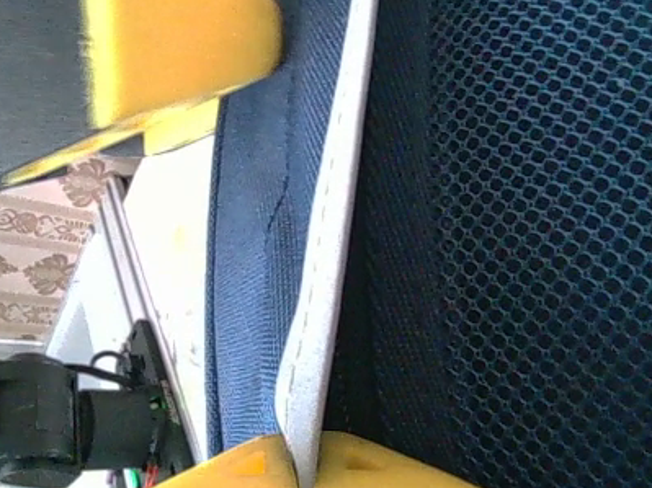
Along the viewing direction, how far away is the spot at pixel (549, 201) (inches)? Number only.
3.7
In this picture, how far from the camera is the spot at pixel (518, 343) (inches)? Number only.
3.7
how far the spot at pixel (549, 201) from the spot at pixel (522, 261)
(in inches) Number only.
0.4
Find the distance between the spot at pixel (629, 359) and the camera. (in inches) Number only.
3.3
